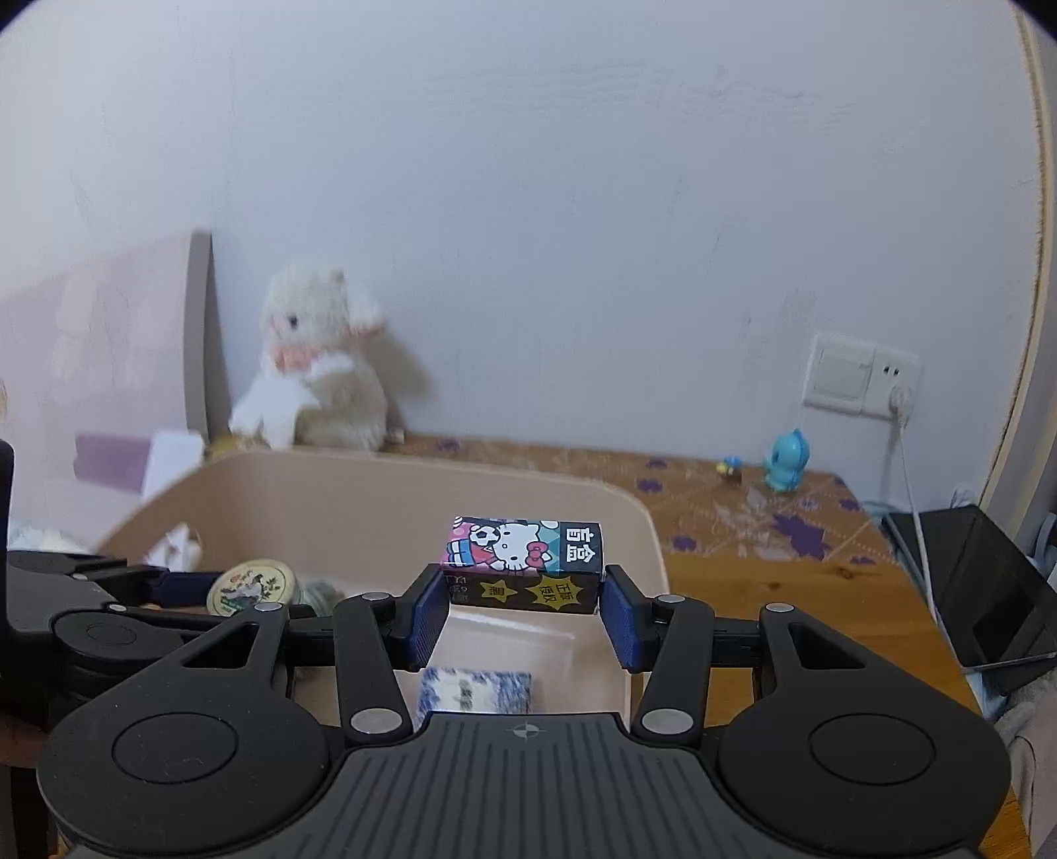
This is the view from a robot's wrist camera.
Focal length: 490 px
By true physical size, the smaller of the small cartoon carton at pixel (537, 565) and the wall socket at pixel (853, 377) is the small cartoon carton.
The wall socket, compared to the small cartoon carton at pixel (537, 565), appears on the right side in the image.
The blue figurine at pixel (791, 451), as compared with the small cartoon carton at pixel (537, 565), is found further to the right in the image.
